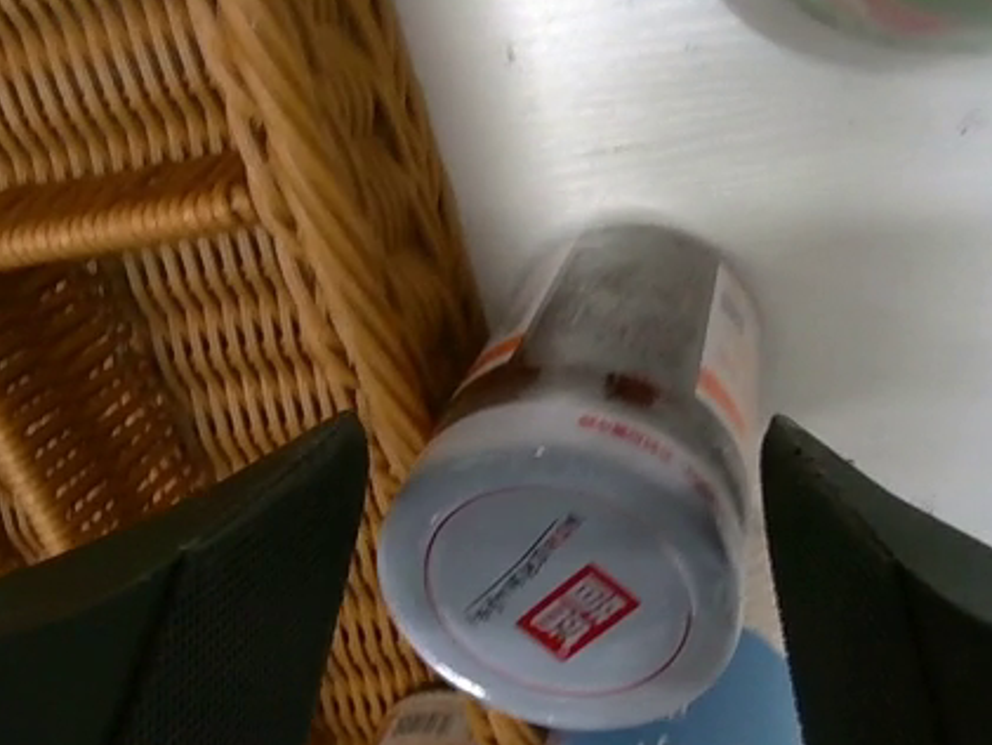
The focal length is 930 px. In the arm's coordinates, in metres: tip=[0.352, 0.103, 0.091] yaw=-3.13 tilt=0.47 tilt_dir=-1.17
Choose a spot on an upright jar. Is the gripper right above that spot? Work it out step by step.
Upright jar: at (569, 607)
Where the gripper would land: (564, 420)
Gap right in the image ≈ 0.003 m
Gap up in the image ≈ -0.028 m
Image right, in the arm's axes = (cos(yaw), sin(yaw)) = (cos(-3.13), sin(-3.13)) = (-1.000, -0.012)
Image up, in the arm's axes = (-sin(yaw), cos(yaw)) = (0.012, -1.000)
Move = gap right × image right + gap up × image up = 0.003 × (-1.000, -0.012) + (-0.028) × (0.012, -1.000) = (-0.003, 0.028) m
New position = tip + move = (0.352, 0.103) + (-0.003, 0.028) = (0.349, 0.131) m
Length of the move = √((-0.003)² + 0.028²) = 0.028 m
Lined up (within 0.02 m)? 0.028 ≥ 0.02, so no
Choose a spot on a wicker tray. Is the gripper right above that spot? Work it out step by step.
Wicker tray: at (156, 45)
Where the gripper would land: (564, 420)
Gap right in the image ≈ -0.114 m
Gap up in the image ≈ 0.043 m
Image right, in the arm's axes = (cos(yaw), sin(yaw)) = (cos(-3.13), sin(-3.13)) = (-1.000, -0.012)
Image up, in the arm's axes = (-sin(yaw), cos(yaw)) = (0.012, -1.000)
Move = gap right × image right + gap up × image up = -0.114 × (-1.000, -0.012) + 0.043 × (0.012, -1.000) = (0.115, -0.042) m
New position = tip + move = (0.352, 0.103) + (0.115, -0.042) = (0.467, 0.061) m
Length of the move = √(0.115² + (-0.042)²) = 0.122 m
Lined up (within 0.02 m)? 0.122 ≥ 0.02, so no
